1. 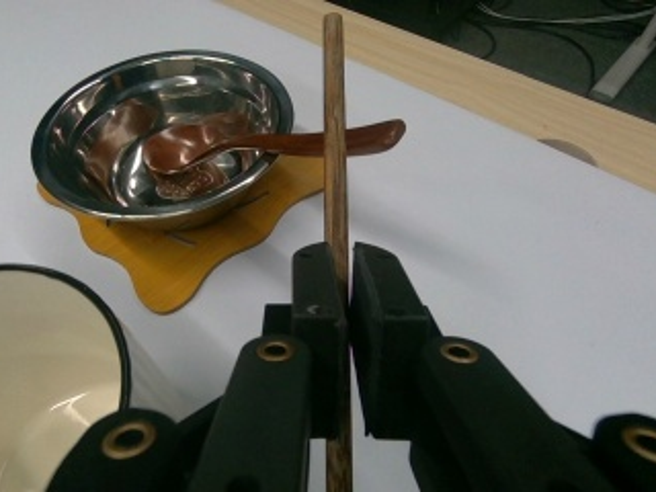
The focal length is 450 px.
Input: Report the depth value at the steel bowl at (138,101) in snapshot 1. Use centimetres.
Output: 27.0 cm
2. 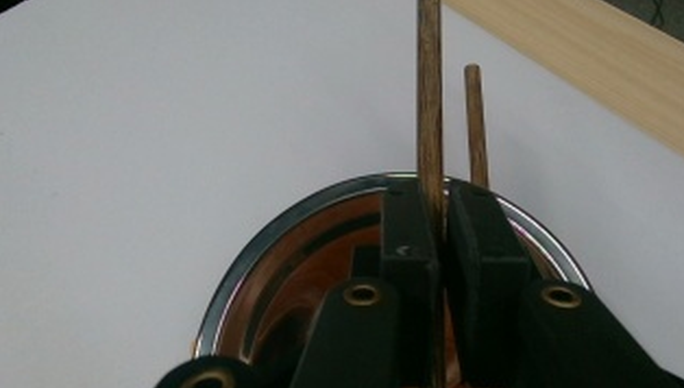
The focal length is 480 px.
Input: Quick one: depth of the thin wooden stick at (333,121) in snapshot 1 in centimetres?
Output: 12.2 cm
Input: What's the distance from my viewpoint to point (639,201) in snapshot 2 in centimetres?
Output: 22.0 cm
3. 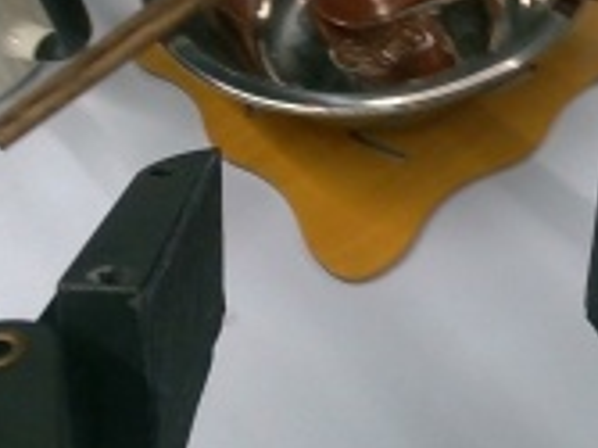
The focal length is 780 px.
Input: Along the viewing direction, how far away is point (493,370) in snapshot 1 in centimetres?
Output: 6.7 cm
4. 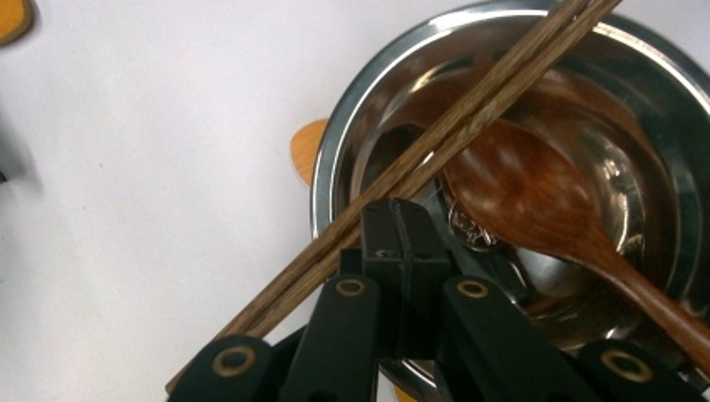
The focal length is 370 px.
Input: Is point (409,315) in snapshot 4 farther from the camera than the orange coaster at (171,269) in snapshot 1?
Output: Nope
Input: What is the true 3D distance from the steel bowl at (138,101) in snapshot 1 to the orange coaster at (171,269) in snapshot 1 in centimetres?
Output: 11.5 cm
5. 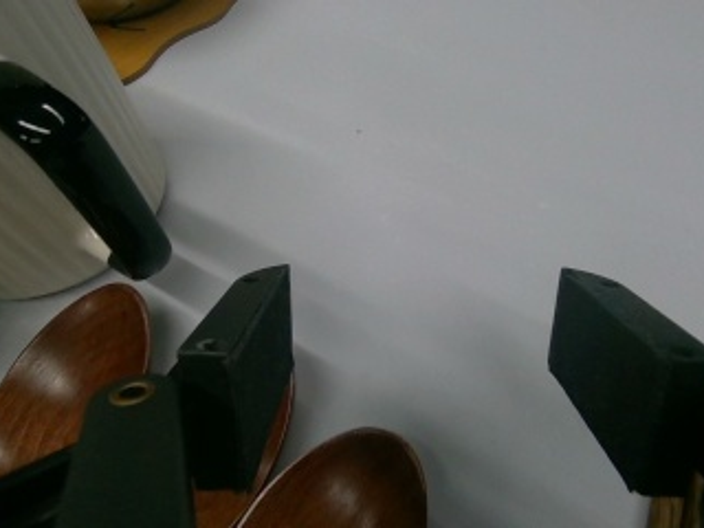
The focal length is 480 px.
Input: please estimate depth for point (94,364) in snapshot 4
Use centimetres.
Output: 16.3 cm
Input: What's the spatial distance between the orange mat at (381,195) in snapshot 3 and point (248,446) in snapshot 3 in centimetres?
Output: 7.9 cm
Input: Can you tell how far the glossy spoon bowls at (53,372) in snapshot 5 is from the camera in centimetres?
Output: 14.4 cm
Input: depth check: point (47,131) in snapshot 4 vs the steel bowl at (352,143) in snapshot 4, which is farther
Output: Point (47,131) in snapshot 4
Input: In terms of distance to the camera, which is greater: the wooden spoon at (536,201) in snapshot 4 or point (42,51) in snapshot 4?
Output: Point (42,51) in snapshot 4
